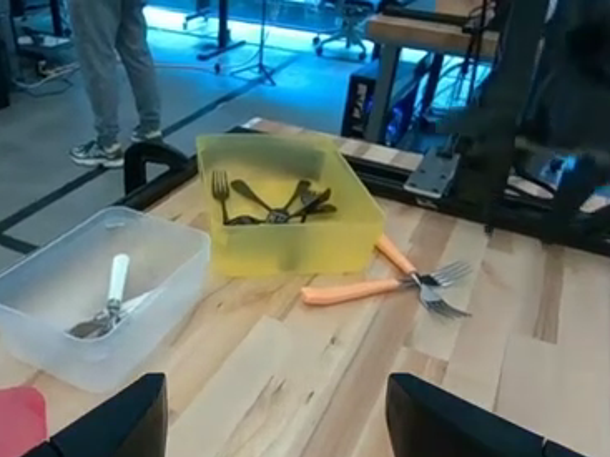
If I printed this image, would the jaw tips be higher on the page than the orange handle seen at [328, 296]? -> No
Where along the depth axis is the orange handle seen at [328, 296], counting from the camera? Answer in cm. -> 54.2 centimeters
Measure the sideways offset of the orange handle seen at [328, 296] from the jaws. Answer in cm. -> Right 8.9 centimeters
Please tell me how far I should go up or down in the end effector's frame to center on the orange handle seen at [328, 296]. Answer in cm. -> Down 12.2 centimeters
